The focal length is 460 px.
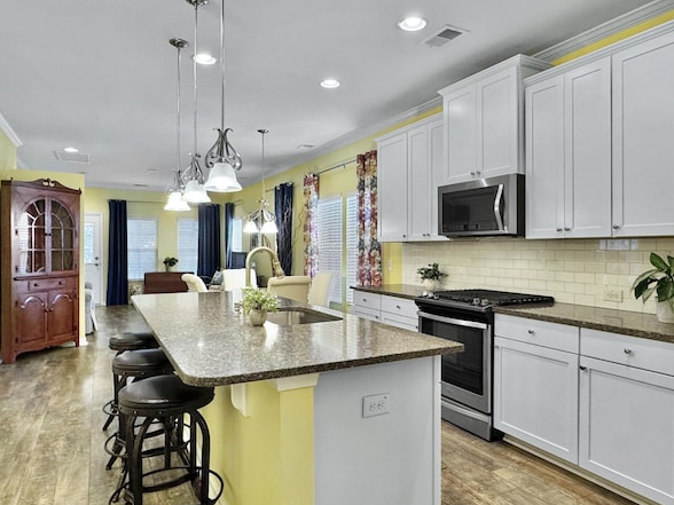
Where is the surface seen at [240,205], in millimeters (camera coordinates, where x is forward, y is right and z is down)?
(10510, -2184, -1058)

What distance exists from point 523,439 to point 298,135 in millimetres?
4376

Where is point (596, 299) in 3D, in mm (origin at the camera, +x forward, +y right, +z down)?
(3047, 1723, 312)

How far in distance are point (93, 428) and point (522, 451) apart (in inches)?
119

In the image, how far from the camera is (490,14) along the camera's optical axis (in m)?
2.90

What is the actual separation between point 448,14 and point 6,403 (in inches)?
180

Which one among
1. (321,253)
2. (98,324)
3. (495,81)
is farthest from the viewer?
(98,324)

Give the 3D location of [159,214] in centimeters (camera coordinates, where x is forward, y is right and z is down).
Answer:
(1128, -428, -91)

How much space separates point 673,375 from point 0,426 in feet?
14.1

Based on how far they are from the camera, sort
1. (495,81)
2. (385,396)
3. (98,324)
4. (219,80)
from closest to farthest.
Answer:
(385,396)
(495,81)
(219,80)
(98,324)

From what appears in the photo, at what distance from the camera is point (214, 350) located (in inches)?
68.7

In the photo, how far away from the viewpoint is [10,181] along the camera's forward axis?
5.38 metres

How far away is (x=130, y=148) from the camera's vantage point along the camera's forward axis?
265 inches

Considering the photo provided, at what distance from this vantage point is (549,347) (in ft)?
8.87

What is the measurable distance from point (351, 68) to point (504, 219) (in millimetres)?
1732

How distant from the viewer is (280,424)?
1.58 meters

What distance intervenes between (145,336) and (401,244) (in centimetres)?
286

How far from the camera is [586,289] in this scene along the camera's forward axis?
3120 millimetres

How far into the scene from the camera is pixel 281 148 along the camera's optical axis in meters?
6.66

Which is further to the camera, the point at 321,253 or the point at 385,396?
the point at 321,253

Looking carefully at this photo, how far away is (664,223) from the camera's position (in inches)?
96.7

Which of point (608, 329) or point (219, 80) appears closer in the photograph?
point (608, 329)

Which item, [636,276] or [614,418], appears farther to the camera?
[636,276]
